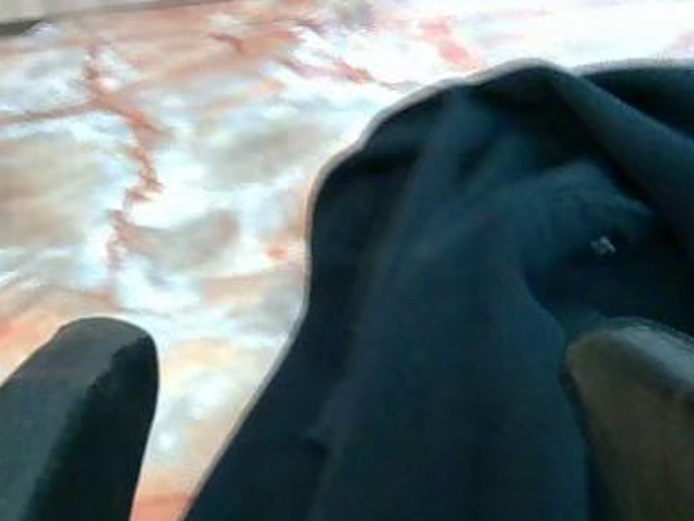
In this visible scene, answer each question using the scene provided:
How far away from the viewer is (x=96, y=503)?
0.074 m

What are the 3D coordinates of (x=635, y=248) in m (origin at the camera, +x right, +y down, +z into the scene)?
(0.067, -0.003, 0.177)

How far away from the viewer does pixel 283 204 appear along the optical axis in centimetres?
40.7

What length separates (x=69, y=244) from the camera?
0.399 meters

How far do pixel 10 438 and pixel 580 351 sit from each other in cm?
7.1

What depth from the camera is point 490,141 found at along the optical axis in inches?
9.35

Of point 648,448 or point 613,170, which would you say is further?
point 613,170

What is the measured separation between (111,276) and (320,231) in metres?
0.120

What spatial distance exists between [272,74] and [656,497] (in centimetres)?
57.0

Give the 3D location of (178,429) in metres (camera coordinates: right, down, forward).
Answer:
(-0.060, 0.060, 0.261)

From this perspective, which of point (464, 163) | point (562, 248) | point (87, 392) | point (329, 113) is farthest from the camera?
point (329, 113)

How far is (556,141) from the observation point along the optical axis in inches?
8.59

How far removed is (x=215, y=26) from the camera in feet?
2.563

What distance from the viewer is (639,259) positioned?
6.87 inches

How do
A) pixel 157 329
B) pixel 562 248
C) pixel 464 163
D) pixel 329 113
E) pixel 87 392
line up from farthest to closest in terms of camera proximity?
pixel 329 113 → pixel 157 329 → pixel 464 163 → pixel 562 248 → pixel 87 392

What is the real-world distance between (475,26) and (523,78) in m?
0.439

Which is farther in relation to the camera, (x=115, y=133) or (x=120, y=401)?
(x=115, y=133)

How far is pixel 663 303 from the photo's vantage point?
16.1cm

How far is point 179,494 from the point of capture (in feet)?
0.765

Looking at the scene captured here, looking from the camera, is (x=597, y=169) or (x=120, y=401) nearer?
(x=120, y=401)

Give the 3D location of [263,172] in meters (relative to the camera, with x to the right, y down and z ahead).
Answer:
(-0.050, -0.051, 0.448)

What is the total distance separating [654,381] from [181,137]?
470 millimetres

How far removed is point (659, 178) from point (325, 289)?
0.444ft
